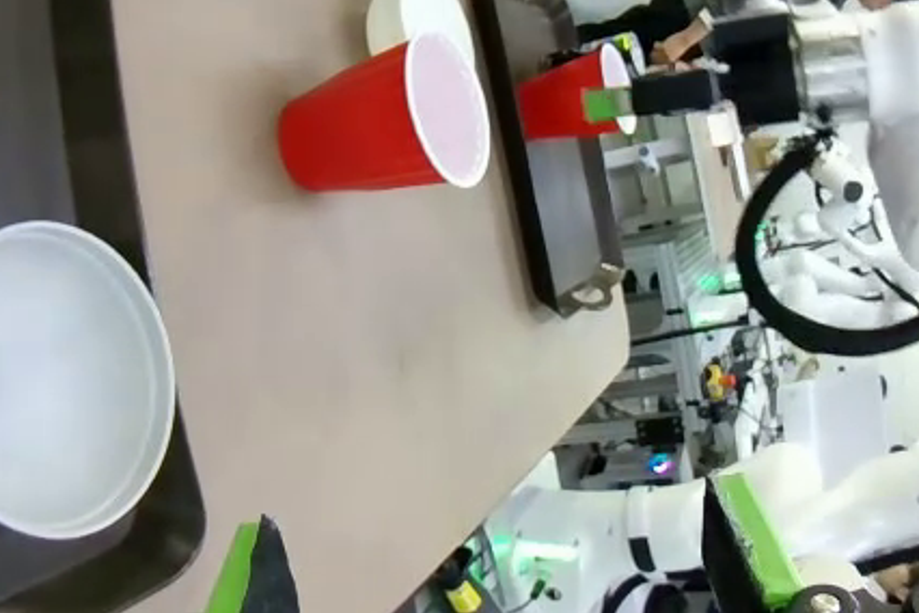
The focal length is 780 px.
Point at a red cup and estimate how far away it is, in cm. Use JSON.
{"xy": [400, 121], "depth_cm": 41.9}
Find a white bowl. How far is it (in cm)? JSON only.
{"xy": [39, 365], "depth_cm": 29.6}
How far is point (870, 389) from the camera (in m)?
2.312
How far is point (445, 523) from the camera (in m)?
0.590
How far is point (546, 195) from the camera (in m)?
0.867
